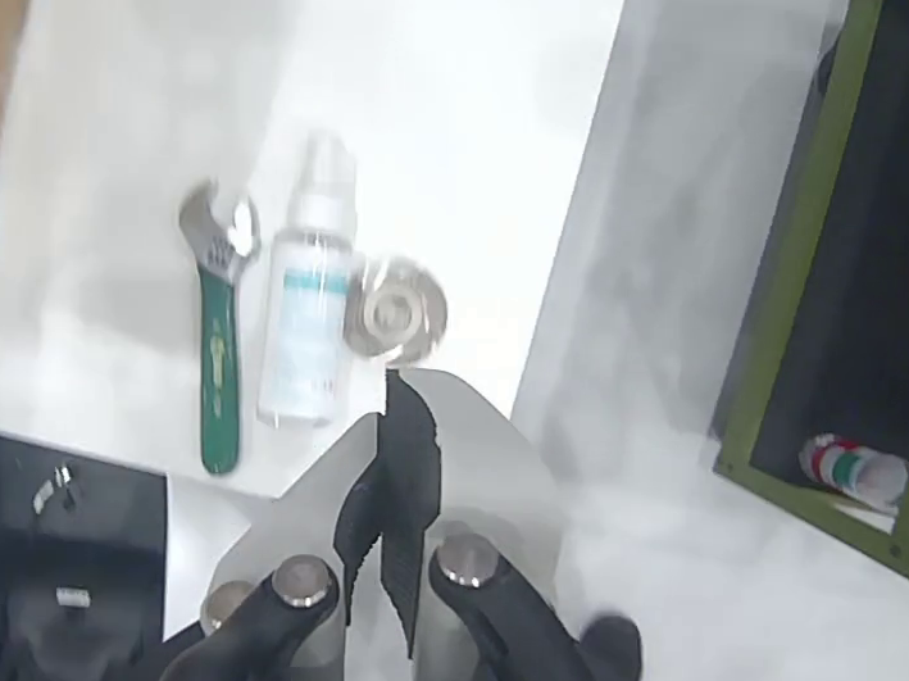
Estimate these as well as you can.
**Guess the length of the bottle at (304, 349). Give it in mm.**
149 mm

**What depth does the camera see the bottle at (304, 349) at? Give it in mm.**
297 mm

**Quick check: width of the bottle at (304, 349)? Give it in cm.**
3.7 cm

